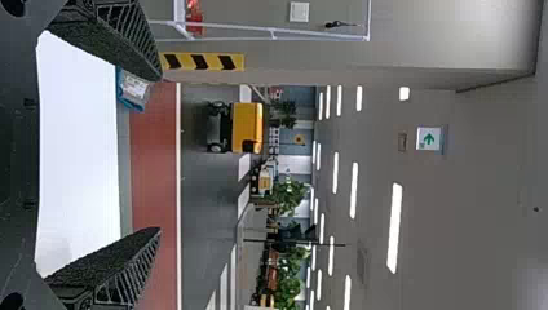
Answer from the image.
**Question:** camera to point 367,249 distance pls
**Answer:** 526.0 cm.

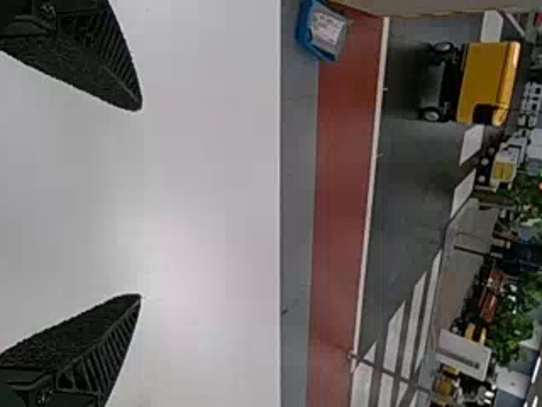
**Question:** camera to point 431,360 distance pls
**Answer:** 692.6 cm.

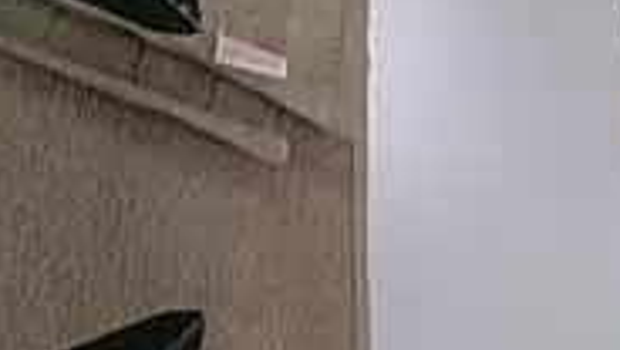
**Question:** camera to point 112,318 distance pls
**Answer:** 24.7 cm.

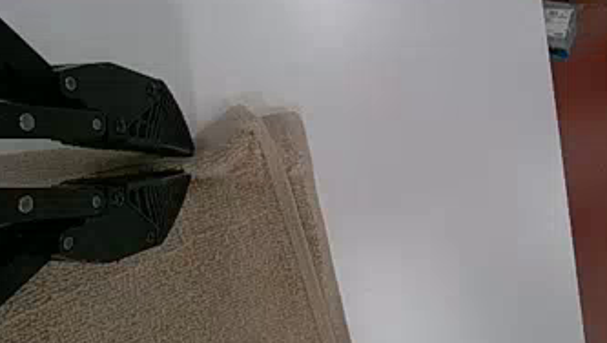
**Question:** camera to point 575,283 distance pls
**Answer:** 39.1 cm.

